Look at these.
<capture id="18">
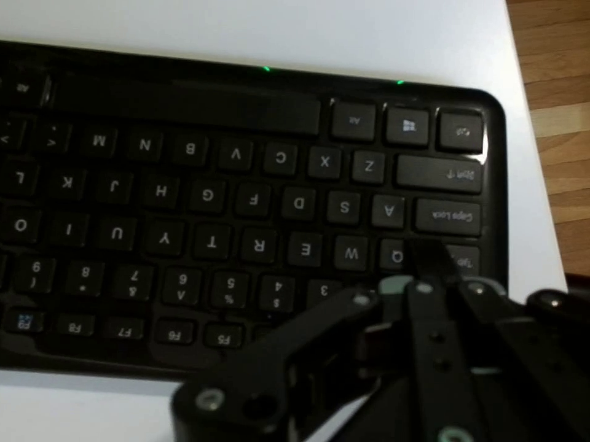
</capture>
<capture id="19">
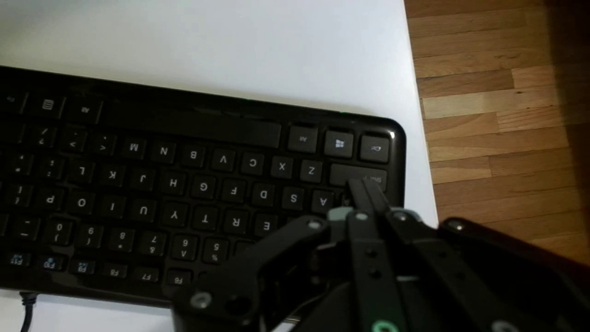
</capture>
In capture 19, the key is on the left.
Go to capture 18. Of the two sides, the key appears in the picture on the left.
